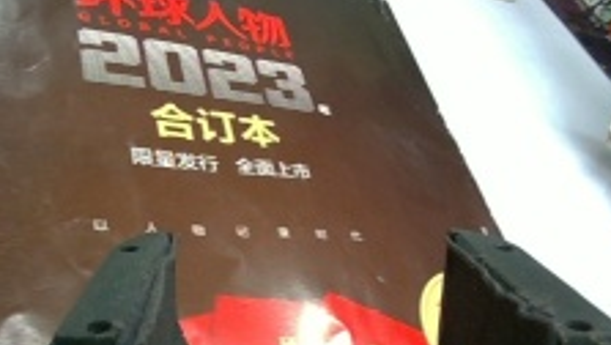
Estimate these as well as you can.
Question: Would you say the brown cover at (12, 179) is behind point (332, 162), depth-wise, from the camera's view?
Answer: no

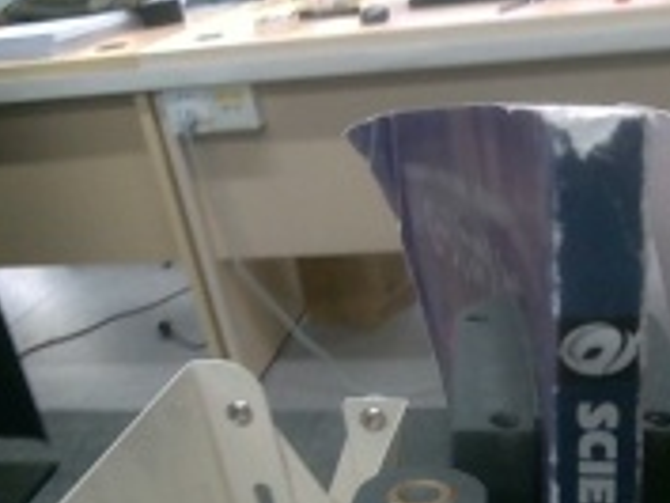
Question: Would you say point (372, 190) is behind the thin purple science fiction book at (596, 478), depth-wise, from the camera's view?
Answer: yes

